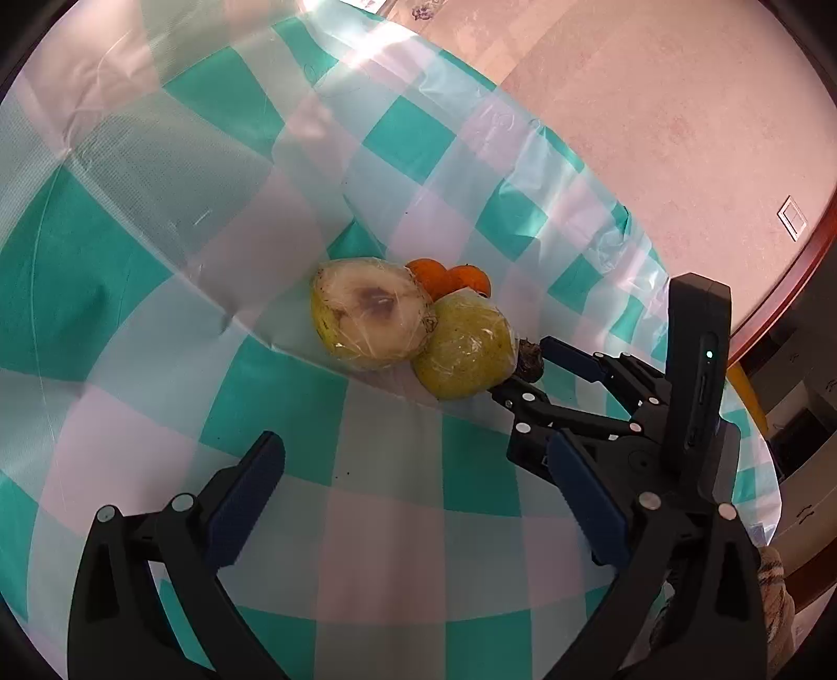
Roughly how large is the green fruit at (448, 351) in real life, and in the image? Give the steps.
Real span: about 5.9 cm
Opposite edges: (413, 369), (507, 322)
Span in pixels = sqrt((507 - 413)^2 + (369 - 322)^2) = 105 px
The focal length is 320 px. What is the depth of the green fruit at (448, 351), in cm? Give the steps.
Distance from the camera = focal length * real span / span in pixels = 320 * 5.9 / 105 = 18.0 cm
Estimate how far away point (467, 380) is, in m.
0.168
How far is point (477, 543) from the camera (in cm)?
13.5
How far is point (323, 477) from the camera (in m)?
0.119
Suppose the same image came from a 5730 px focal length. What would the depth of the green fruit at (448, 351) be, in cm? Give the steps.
Distance from the camera = focal length * real span / span in pixels = 5730 * 5.9 / 105 = 322.0 cm
